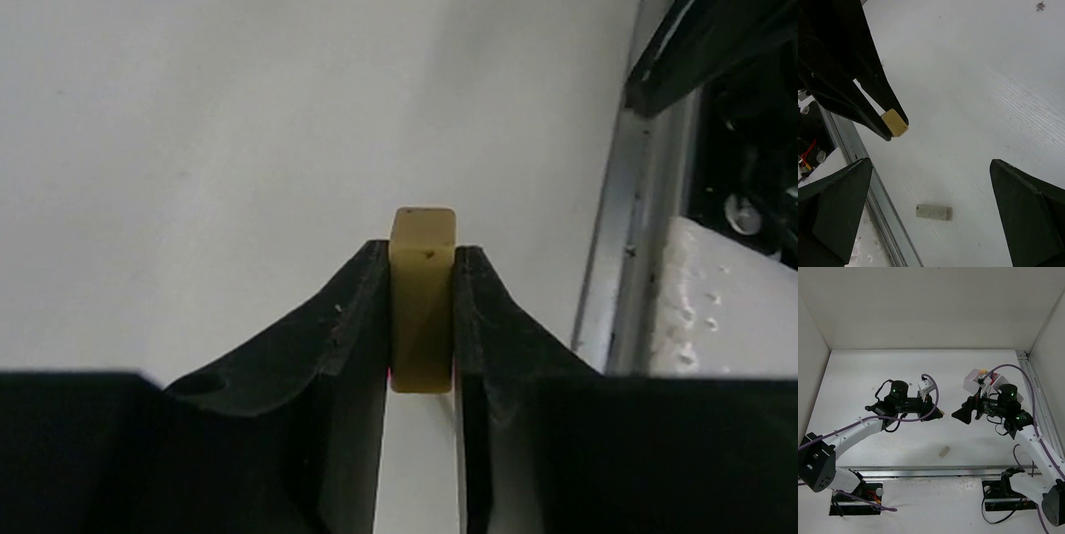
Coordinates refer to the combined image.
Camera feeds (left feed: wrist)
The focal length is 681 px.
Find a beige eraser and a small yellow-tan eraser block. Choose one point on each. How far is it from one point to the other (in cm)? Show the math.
Beige eraser: at (422, 237), depth: about 13.2 cm
Small yellow-tan eraser block: at (422, 302), depth: about 12.9 cm
Offset in the image plane: about 1.2 cm
Depth offset = 13.2 - 12.9 = 0.3 cm
Total distance = sqrt(offset in the image plane^2 + depth offset^2) = sqrt(1.2^2 + 0.3^2) = 1.2 cm
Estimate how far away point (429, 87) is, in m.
0.394
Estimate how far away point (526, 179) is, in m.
0.397
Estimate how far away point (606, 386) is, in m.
0.034
